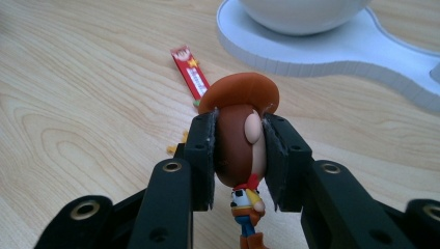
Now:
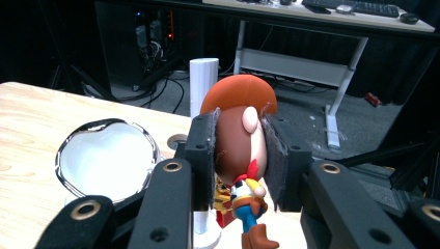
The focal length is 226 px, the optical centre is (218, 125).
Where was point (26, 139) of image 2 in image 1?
out of view
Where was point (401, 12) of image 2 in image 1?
out of view
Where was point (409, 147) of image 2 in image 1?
out of view
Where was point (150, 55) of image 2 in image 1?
out of view
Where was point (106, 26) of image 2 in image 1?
out of view
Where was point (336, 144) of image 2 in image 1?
out of view
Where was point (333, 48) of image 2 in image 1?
out of view
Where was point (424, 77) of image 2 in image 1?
out of view
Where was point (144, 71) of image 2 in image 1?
out of view
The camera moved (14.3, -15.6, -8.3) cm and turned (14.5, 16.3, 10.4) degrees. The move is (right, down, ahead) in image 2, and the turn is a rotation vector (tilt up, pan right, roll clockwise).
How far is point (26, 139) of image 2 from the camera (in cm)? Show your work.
In image 1: out of view, so can't triangulate
Depth: about 45.0 cm
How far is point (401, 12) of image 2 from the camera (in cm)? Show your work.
In image 1: out of view, so can't triangulate
Depth: about 104.7 cm
